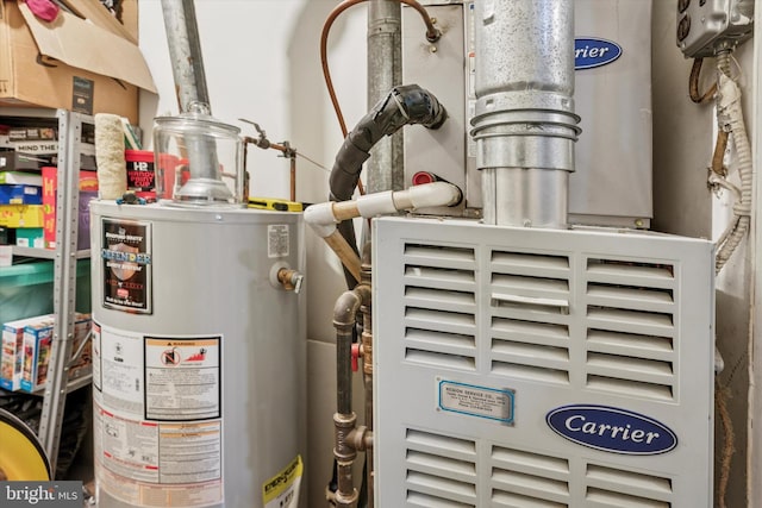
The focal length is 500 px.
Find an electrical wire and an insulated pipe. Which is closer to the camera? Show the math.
Electrical wire: pixel (743, 161), depth ≈ 67.8 cm
Insulated pipe: pixel (370, 209), depth ≈ 82.2 cm
Compare the depths: 67.8 < 82.2
Answer: electrical wire
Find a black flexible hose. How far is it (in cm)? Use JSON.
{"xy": [374, 132], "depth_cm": 87.6}
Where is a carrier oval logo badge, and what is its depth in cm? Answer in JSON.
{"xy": [611, 430], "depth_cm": 62.6}
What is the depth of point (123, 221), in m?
0.943
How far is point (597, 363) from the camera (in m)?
0.630
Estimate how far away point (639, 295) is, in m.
0.616
